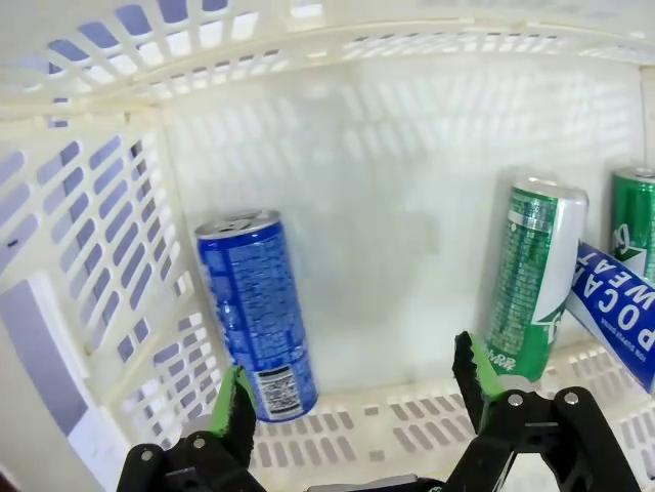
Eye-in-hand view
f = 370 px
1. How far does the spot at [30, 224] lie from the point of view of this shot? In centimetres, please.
~10.2 centimetres
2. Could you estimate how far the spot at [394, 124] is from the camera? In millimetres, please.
~214 millimetres
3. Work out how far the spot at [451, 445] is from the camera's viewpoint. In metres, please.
~0.216 metres
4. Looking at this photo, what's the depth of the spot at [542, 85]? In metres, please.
~0.200 metres
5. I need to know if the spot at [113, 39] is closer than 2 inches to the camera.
No
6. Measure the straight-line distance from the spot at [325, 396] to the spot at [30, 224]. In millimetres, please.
~239 millimetres
